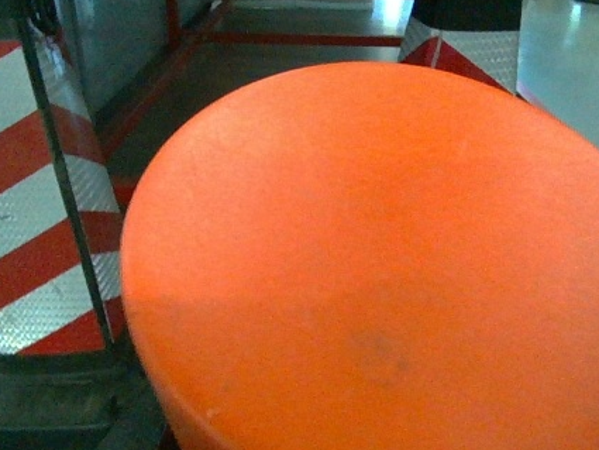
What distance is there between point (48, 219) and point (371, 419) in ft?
2.199

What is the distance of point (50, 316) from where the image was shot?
0.715 meters

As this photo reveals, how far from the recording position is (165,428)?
7.4 centimetres

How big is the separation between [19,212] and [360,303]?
67.1cm

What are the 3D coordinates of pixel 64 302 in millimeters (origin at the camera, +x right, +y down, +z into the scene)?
(-300, 99, 710)

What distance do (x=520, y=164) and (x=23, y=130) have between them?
0.640 metres

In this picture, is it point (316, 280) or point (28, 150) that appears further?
point (28, 150)

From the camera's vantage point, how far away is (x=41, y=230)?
2.193ft

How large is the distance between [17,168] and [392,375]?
2.167 feet

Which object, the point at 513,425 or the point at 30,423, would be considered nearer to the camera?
the point at 513,425

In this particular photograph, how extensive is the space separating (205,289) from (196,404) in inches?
0.66

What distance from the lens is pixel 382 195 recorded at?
0.085m

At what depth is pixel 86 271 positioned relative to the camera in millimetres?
701

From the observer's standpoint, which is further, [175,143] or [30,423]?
[30,423]

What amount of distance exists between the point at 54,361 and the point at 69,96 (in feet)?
1.144

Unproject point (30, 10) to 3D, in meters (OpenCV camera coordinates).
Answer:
(-0.285, -0.227, 0.592)

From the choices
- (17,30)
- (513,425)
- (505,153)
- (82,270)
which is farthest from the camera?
(82,270)

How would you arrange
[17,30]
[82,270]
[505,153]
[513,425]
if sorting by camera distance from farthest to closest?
[82,270] > [17,30] > [505,153] > [513,425]

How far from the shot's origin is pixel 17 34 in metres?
0.585

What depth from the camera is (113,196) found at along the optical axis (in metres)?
0.802

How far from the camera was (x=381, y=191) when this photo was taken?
8.6cm

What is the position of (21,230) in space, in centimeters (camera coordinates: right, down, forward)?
(-33.2, 0.7, 66.5)

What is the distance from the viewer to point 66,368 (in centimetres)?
74.9
